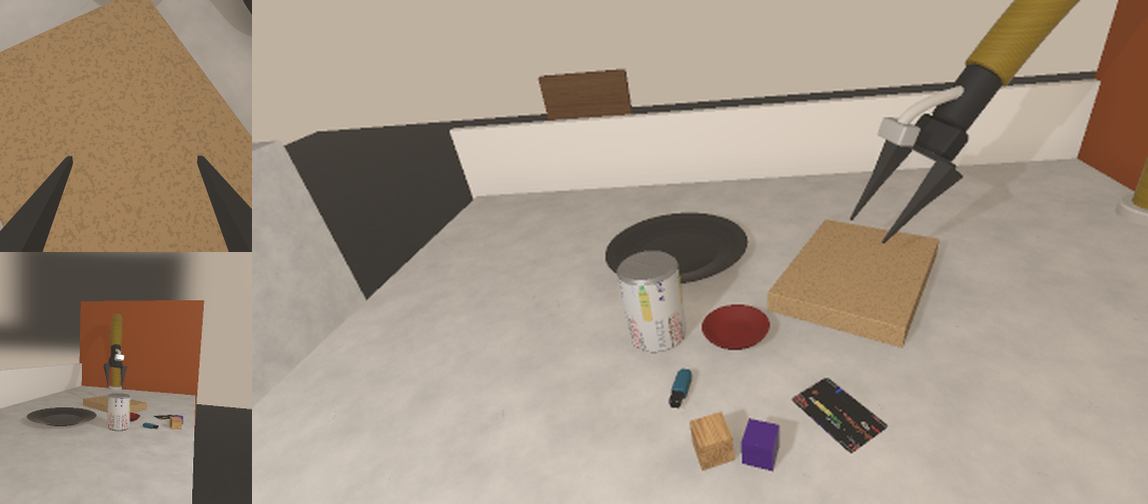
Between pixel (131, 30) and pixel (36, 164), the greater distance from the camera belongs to pixel (131, 30).
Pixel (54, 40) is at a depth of 19.4 cm.
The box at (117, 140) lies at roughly 17.9 cm from the camera.
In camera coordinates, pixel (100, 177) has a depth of 17.2 cm.
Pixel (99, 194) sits 16.9 cm from the camera.
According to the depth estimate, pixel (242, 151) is 18.6 cm from the camera.
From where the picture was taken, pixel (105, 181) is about 17.2 cm away.
